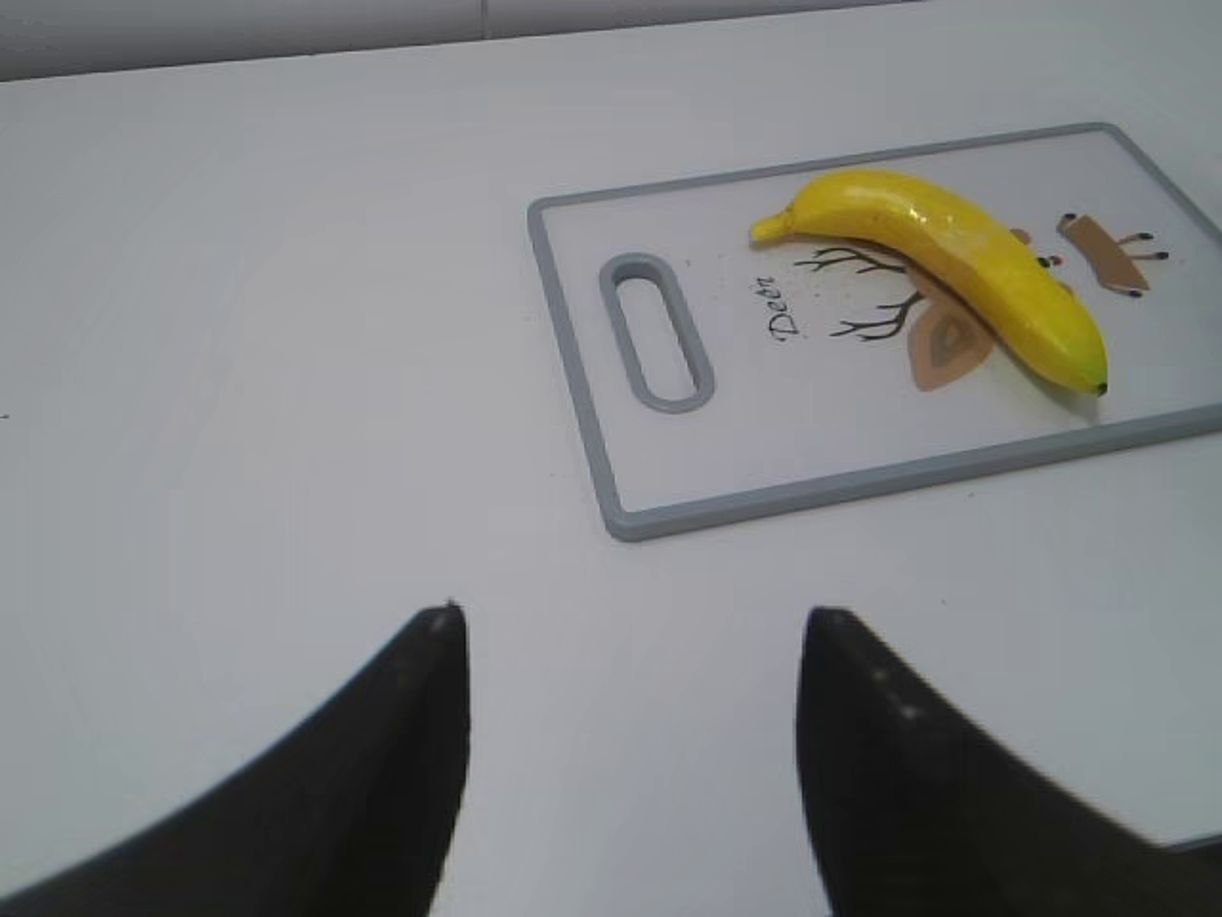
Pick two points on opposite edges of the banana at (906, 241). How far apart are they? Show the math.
True span: about 16.1 cm
Edge pixels: (800, 192), (1099, 332)
Span in pixels = sqrt((1099 - 800)^2 + (332 - 192)^2) = 330 px
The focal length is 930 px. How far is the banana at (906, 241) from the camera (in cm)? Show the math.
Distance from the camera = focal length * true span / span in pixels = 930 * 16.1 / 330 = 45.4 cm
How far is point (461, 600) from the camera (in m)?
0.377
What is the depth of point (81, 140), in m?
0.570
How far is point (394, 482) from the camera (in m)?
0.412
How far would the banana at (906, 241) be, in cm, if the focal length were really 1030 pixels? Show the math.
Distance from the camera = focal length * true span / span in pixels = 1030 * 16.1 / 330 = 50.3 cm
